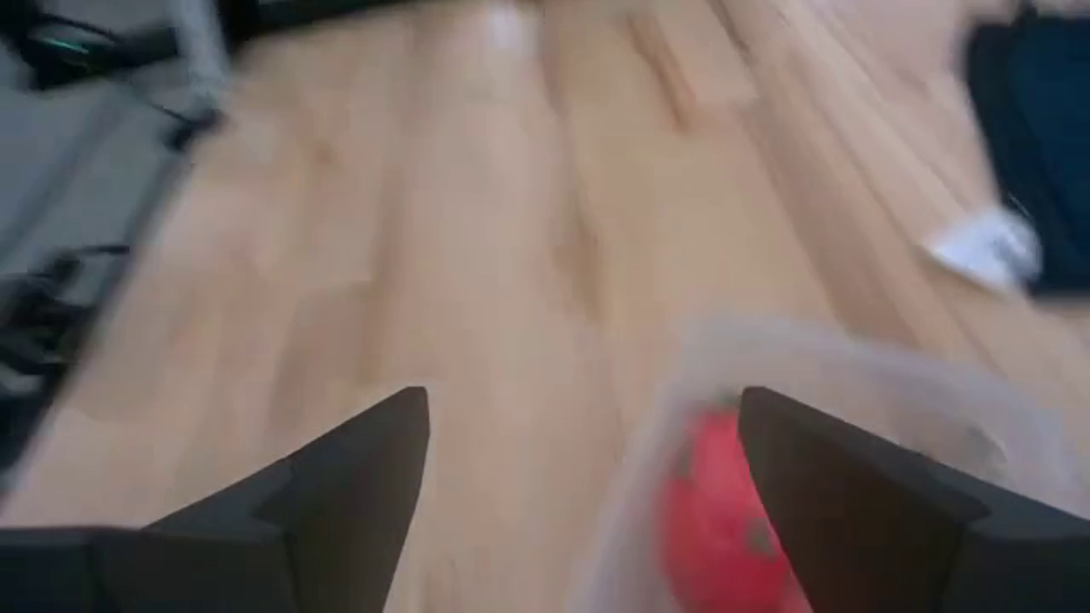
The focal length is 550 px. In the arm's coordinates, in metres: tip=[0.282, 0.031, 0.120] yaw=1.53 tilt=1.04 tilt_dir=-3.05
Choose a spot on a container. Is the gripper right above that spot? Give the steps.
Container: at (932, 406)
Where the gripper would land: (648, 569)
Offset right in the image ~ 0.125 m
Offset up in the image ~ 0.057 m
Image right, in the arm's axes = (cos(yaw), sin(yaw)) = (cos(1.53), sin(1.53)) = (0.041, 0.999)
Image up, in the arm's axes = (-sin(yaw), cos(yaw)) = (-0.999, 0.041)
Move = offset right * image right + offset up * image up = 0.125 * (0.041, 0.999) + 0.057 * (-0.999, 0.041) = (-0.052, 0.127) m
New position = tip + move = (0.282, 0.031) + (-0.052, 0.127) = (0.230, 0.158) m
Distance to move = sqrt((-0.052)**2 + 0.127**2) = 0.137 m
Lined up (within 0.02 m)? 0.137 >= 0.02, so no
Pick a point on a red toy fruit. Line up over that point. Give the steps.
Red toy fruit: at (724, 561)
Where the gripper would land: (648, 569)
Offset right in the image ~ 0.025 m
Offset up in the image ~ -0.009 m
Image right, in the arm's axes = (cos(yaw), sin(yaw)) = (cos(1.53), sin(1.53)) = (0.041, 0.999)
Image up, in the arm's axes = (-sin(yaw), cos(yaw)) = (-0.999, 0.041)
Move = offset right * image right + offset up * image up = 0.025 * (0.041, 0.999) + (-0.009) * (-0.999, 0.041) = (0.010, 0.025) m
New position = tip + move = (0.282, 0.031) + (0.010, 0.025) = (0.292, 0.056) m
Distance to move = sqrt(0.010**2 + 0.025**2) = 0.027 m
Already lined up (within 0.02 m)? 0.027 >= 0.02, so no
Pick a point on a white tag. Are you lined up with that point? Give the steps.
White tag: at (990, 247)
Where the gripper would land: (648, 569)
Offset right in the image ~ 0.182 m
Offset up in the image ~ 0.136 m
Image right, in the arm's axes = (cos(yaw), sin(yaw)) = (cos(1.53), sin(1.53)) = (0.041, 0.999)
Image up, in the arm's axes = (-sin(yaw), cos(yaw)) = (-0.999, 0.041)
Move = offset right * image right + offset up * image up = 0.182 * (0.041, 0.999) + 0.136 * (-0.999, 0.041) = (-0.128, 0.187) m
New position = tip + move = (0.282, 0.031) + (-0.128, 0.187) = (0.154, 0.218) m
Distance to move = sqrt((-0.128)**2 + 0.187**2) = 0.227 m
Lined up (within 0.02 m)? 0.227 >= 0.02, so no
